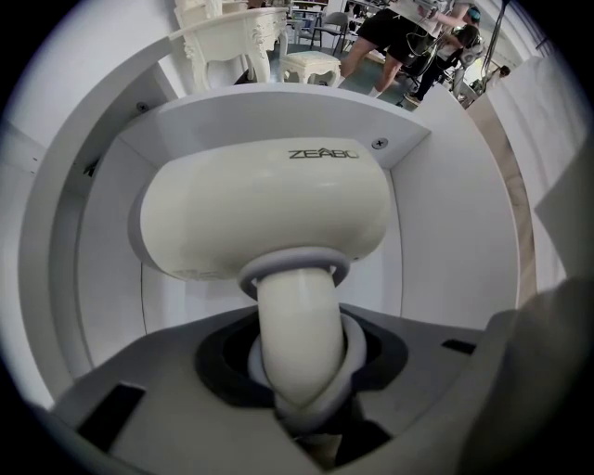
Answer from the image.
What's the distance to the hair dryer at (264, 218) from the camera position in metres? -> approx. 0.060m
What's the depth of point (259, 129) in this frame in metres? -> approx. 0.097m
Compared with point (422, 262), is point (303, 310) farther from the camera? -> no
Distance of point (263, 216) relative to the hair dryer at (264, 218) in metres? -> approx. 0.001m
